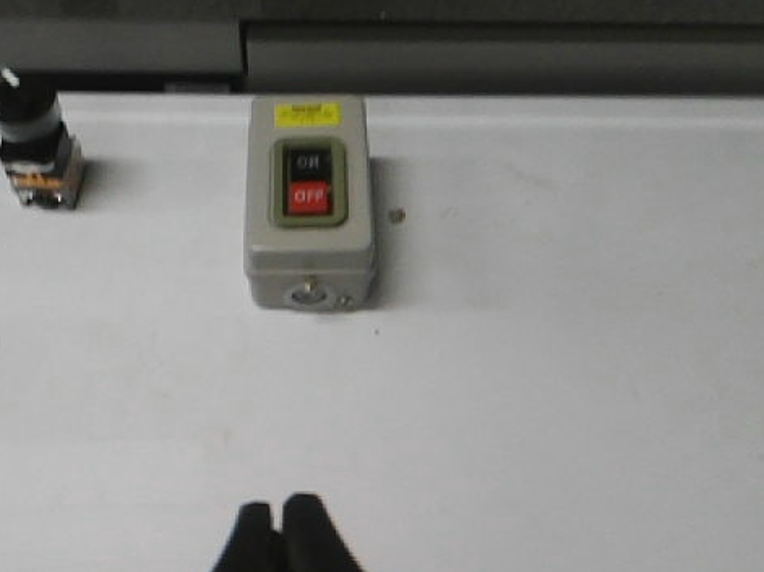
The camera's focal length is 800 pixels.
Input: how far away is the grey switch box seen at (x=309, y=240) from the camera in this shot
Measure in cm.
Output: Roughly 35.1 cm
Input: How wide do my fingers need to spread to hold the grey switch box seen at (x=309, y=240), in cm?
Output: Roughly 5.6 cm
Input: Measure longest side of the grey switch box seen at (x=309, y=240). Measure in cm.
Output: Roughly 10.5 cm
